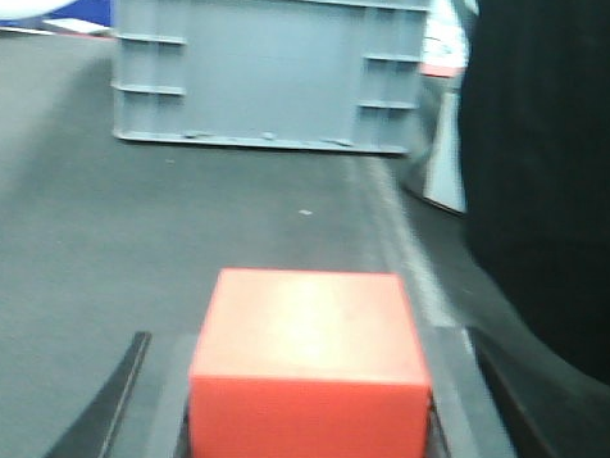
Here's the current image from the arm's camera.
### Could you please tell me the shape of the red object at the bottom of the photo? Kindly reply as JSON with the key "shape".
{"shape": "rectangular block"}

### Tell me the distance between the camera and pixel [19, 229]. Give it in cm. No need to be exact. Number only.
61

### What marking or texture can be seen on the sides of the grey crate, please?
Raised horizontal ribs

### distance camera pixel [410, 103]
Give it in cm. No need to be exact. Number only.
87

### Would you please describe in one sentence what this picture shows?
A red block sits close to the camera between the gripper's fingers, above a dark grey surface with a grey plastic crate behind it and a large black shape on the right.

### The grey crate at pixel [260, 67] is how far from the camera? Give it in cm. No need to be exact. Number only.
82

